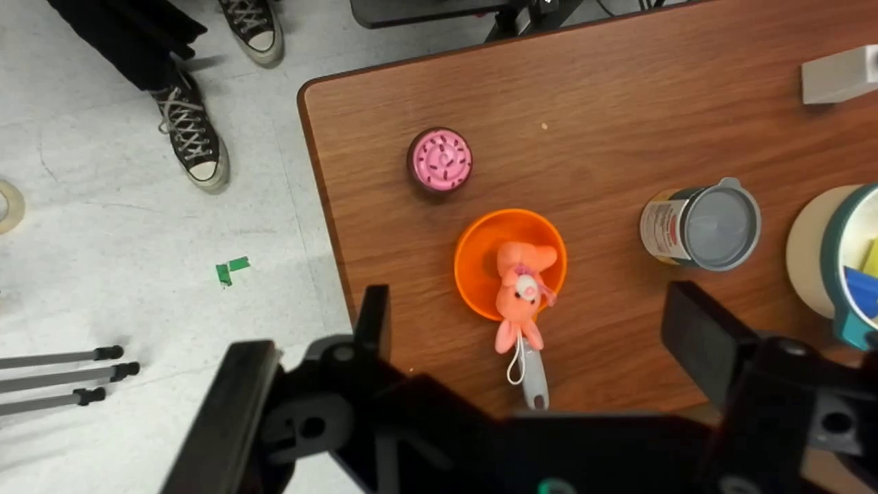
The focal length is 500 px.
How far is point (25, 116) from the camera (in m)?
1.047
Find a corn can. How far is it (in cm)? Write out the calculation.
Position in the image: (721, 230)
Edges: (692, 188), (710, 270)
Apparent size = sqrt((710 - 692)**2 + (270 - 188)**2) = 84 px
Real size ~ 6.4 cm
Depth = focal length * real size / apparent size = 500 * 6.4 / 84 = 38.1 cm
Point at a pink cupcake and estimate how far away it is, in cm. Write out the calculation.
Position in the image: (441, 162)
Edges: (419, 134), (459, 186)
Apparent size = sqrt((459 - 419)**2 + (186 - 134)**2) = 66 px
Real size ~ 4.9 cm
Depth = focal length * real size / apparent size = 500 * 4.9 / 66 = 37.1 cm
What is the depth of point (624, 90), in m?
0.425
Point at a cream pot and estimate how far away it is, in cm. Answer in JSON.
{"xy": [813, 253], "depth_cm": 41.6}
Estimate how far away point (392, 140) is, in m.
0.404
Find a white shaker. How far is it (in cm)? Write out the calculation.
Position in the image: (834, 77)
Edges: (834, 54), (847, 100)
Apparent size = sqrt((847 - 834)**2 + (100 - 54)**2) = 48 px
Real size ~ 4.1 cm
Depth = focal length * real size / apparent size = 500 * 4.1 / 48 = 42.7 cm
